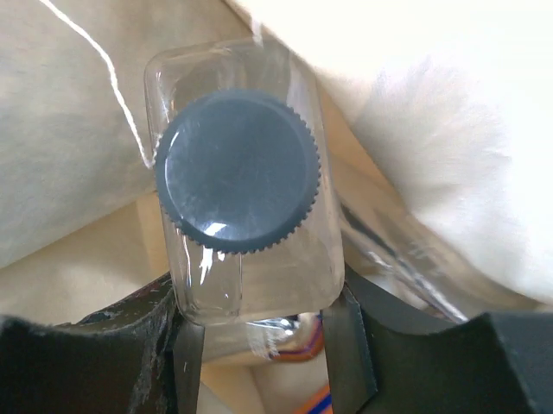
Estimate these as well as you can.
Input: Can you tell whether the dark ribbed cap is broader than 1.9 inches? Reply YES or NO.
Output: NO.
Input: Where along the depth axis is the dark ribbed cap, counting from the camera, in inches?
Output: 2.7
